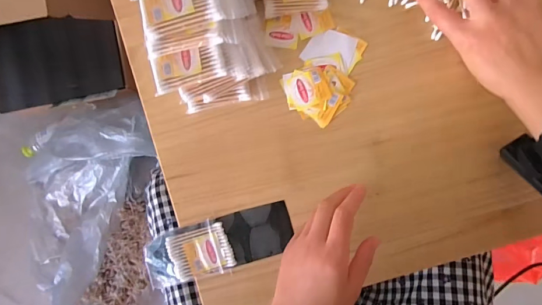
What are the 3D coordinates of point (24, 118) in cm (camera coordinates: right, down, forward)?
(-63.4, -8.9, 88.7)

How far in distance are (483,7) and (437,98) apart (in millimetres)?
107

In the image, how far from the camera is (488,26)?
301 millimetres

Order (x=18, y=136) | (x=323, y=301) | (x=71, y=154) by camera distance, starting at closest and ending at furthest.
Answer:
1. (x=323, y=301)
2. (x=71, y=154)
3. (x=18, y=136)

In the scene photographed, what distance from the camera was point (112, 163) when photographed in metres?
0.785

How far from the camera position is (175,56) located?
0.332m

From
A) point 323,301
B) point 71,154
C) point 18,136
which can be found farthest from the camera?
point 18,136

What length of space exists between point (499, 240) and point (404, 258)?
0.107 meters

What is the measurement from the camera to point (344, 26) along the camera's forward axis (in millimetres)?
379

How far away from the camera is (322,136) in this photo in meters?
0.383

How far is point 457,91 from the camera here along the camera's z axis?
37.0 centimetres

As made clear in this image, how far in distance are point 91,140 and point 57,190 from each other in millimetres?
210

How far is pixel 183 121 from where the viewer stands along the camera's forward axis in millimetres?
401

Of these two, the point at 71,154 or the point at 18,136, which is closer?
the point at 71,154

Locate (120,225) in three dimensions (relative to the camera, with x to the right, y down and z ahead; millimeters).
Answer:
(-382, 187, 862)

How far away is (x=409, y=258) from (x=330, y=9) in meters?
0.312

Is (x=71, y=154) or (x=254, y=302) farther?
(x=71, y=154)

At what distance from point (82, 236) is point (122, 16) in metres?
0.630

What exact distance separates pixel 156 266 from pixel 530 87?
440 mm

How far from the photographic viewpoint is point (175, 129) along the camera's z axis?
401 millimetres

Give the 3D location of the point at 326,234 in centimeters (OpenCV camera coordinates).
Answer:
(5.2, 7.6, 30.7)

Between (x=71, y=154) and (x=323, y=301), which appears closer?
(x=323, y=301)

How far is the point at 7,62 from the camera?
0.842 m
